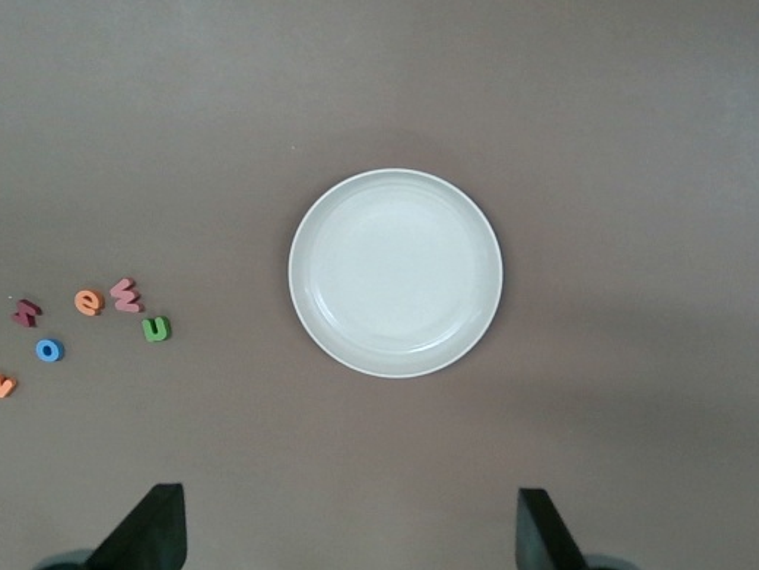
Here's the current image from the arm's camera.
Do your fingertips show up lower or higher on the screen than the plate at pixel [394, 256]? lower
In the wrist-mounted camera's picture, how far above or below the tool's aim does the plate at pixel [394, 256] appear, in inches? up by 2.0 in
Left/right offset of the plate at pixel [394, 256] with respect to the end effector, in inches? right by 0.6 in
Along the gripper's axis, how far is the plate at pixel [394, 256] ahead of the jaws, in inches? roughly 15.2 in
